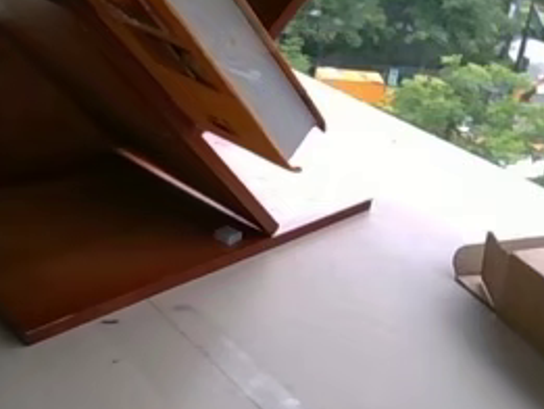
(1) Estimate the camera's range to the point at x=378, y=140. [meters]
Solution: 0.73
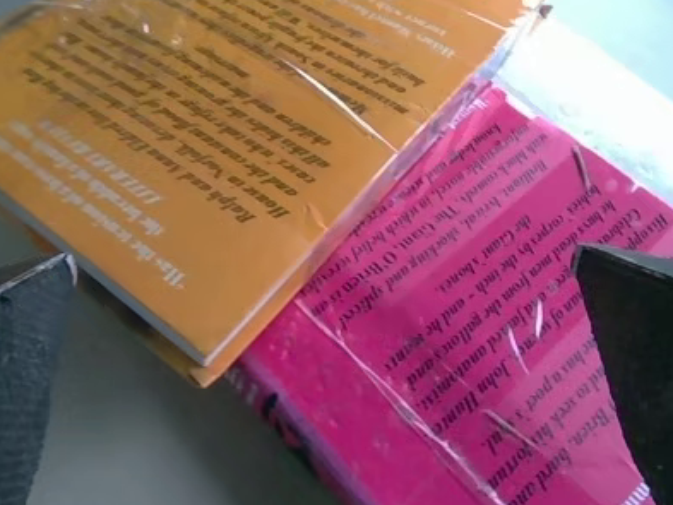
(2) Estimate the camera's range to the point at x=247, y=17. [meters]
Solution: 0.20
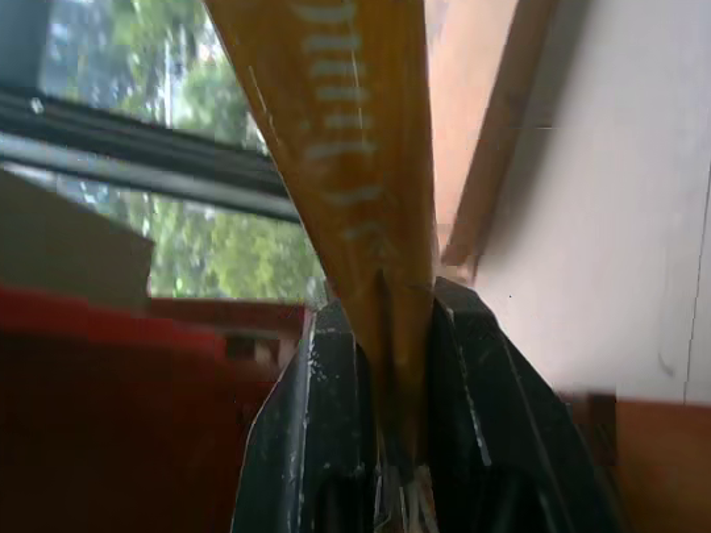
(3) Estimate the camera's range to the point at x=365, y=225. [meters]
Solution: 0.06
